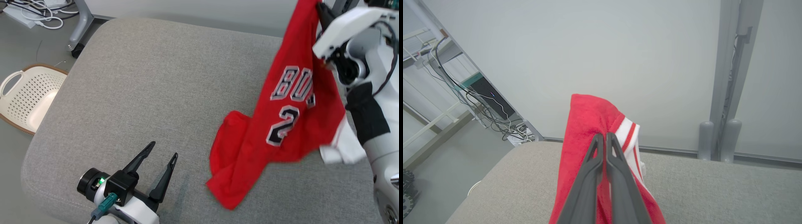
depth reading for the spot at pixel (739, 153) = 48 cm
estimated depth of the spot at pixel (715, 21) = 30 cm
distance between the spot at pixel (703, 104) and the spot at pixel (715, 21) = 21 cm
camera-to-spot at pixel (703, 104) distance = 42 cm
